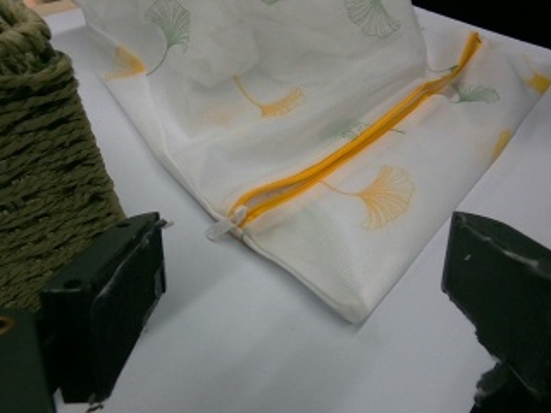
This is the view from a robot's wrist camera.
Prompt: What's the spatial distance between the surface at (465,360) and the surface at (393,191)? In centimeters, please. Return JSON.
Response: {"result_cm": 11.1}

Prompt: Depth of the surface at (205,391) from the viewer? In centimeters, please. Return JSON.
Response: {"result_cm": 15.5}

Prompt: I'd like to know which is nearer the camera: the surface at (510,262) or the surface at (317,176). Return JSON.
Response: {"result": "surface at (510,262)"}

Prompt: which is nearer, the surface at (183,362) or the surface at (135,281)
Return JSON.
Response: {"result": "surface at (135,281)"}

Prompt: Would you say the surface at (465,360) or the surface at (393,191) is farther from the camera? Return JSON.
Response: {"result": "surface at (393,191)"}

Prompt: How far is it from the surface at (317,176) over to the surface at (135,281)? In centimeters, please. Return JSON.
Response: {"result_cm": 18.8}

Prompt: Next, the distance between the surface at (510,262) and the surface at (205,391). In centimeters, please. Return JSON.
Response: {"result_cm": 12.9}

